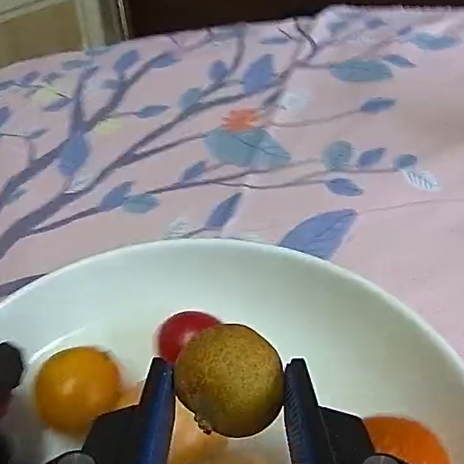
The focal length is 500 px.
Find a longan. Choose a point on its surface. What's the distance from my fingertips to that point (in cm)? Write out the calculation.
Where the fingertips would meet: at (234, 385), depth ≈ 12.9 cm
Longan: at (228, 380), depth ≈ 11.1 cm
Forward = object depth − fingertip depth = 11.1 − 12.9 = -1.8 cm
Right of the fingertips ≈ -0.2 cm
Down from the fingertips ≈ -0.6 cm
Total distance = √(forward² + right² + down²) = √((-1.8)² + (-0.2)² + (-0.6)²) = 1.9 cm
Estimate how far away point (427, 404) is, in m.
0.158
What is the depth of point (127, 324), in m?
0.224
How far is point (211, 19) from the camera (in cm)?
97.1
